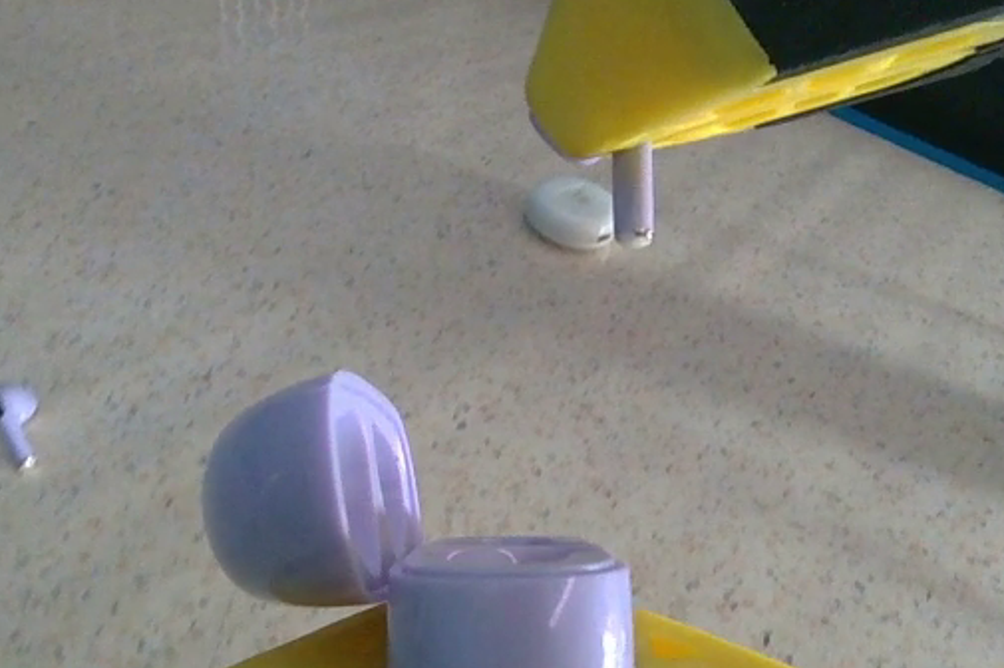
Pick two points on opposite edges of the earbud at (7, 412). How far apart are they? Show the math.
True size: about 2.2 cm
Opposite edges: (7, 384), (7, 452)
Size in the image = 452 - 384 = 68 px
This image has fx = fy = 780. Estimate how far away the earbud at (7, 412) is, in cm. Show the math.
Distance from the camera = focal length * true size / size in the image = 780 * 2.2 / 68 = 25.2 cm
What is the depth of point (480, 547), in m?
0.07
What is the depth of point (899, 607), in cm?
27.4
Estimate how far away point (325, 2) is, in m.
0.59
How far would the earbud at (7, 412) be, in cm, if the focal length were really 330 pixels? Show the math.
Distance from the camera = focal length * true size / size in the image = 330 * 2.2 / 68 = 10.7 cm
